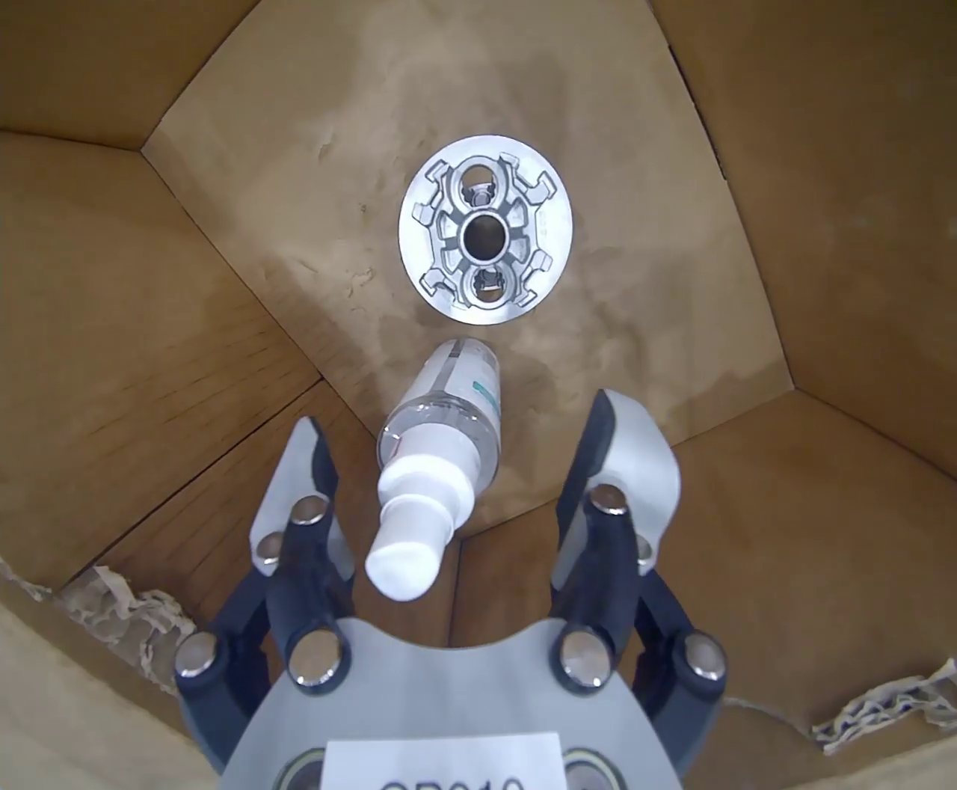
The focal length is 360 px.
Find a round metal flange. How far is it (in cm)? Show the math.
Pixel: (484, 227)
Endpoints: (485, 135), (485, 324)
Apparent size = 324 − 135 = 189 px
Actual size ≈ 8.1 cm
Depth = focal length × actual size / apparent size = 360 × 8.1 / 189 = 15.4 cm
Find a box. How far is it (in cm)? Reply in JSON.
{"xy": [112, 298], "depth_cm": 12.6}
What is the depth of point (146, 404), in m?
0.119
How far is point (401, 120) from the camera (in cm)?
15.4
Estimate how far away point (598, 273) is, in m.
0.173
